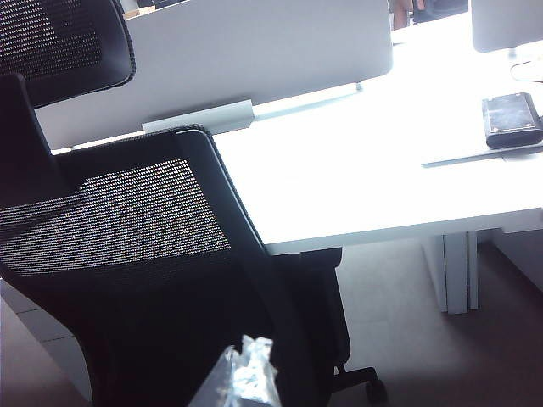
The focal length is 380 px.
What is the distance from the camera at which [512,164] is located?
607 mm

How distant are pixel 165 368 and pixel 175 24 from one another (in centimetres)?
88.1

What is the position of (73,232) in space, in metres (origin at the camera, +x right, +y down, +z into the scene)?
(-0.291, 0.044, 0.556)

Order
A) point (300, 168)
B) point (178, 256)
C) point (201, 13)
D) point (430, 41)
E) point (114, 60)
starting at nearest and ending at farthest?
1. point (114, 60)
2. point (178, 256)
3. point (300, 168)
4. point (201, 13)
5. point (430, 41)

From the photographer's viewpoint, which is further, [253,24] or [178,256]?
[253,24]

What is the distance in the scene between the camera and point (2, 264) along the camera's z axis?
0.630m

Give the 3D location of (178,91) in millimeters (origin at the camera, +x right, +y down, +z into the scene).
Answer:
(-303, -344, 1197)

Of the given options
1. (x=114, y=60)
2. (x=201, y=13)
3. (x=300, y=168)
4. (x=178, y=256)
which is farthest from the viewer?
(x=201, y=13)

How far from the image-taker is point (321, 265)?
69.7cm

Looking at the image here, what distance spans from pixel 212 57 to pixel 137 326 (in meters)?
0.775

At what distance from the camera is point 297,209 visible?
0.662 meters

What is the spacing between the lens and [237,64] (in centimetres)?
112.4

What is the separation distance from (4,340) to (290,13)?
1921 millimetres

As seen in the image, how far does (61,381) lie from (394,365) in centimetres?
124.6

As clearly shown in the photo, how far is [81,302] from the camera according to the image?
0.670 meters

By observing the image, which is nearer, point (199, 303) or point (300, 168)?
point (199, 303)

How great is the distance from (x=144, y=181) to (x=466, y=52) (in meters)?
1.104

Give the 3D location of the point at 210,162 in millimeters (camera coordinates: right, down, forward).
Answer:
(-78, -47, 455)

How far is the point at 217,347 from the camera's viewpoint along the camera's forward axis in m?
0.688

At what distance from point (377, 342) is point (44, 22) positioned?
119.2 cm

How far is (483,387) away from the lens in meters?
1.033

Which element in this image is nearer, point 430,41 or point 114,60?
point 114,60

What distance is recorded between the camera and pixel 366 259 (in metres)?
1.565
